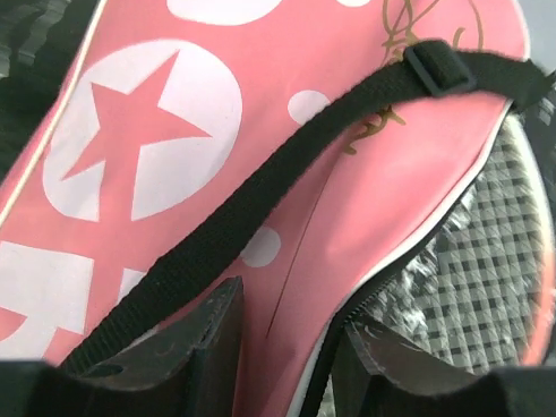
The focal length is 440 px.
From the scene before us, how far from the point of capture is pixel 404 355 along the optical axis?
3.25 inches

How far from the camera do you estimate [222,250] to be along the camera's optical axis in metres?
0.160

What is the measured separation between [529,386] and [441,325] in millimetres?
421

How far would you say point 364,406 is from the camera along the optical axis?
8.1 centimetres

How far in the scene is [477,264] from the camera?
44.1 centimetres

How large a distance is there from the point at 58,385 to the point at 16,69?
11.29 inches

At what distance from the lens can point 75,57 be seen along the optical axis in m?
0.284

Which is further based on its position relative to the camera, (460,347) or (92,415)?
(460,347)

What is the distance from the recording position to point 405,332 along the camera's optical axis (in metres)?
0.399

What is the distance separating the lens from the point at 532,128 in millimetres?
485

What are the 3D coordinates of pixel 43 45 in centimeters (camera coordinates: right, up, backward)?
(-14.3, 9.9, -27.8)

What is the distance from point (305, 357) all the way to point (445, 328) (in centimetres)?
34.4

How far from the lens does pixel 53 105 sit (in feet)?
0.860

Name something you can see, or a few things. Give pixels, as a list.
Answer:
- pink racquet cover (152, 128)

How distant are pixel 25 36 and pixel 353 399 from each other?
0.286 metres

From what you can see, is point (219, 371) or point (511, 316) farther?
point (511, 316)

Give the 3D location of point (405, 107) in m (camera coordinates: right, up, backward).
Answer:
(0.046, 0.037, -0.161)

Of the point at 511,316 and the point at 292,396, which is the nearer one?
the point at 292,396
